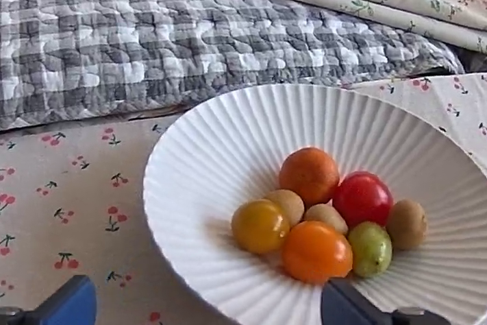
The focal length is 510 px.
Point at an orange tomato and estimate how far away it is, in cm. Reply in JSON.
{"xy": [315, 254], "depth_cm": 25.6}
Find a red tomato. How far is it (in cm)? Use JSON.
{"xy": [360, 197], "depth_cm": 28.7}
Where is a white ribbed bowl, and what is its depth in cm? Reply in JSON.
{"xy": [220, 158], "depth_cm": 31.7}
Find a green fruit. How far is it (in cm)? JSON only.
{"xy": [372, 250], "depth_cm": 26.2}
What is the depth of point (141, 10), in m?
0.415
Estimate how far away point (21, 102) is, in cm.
36.2
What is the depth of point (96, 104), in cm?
37.4
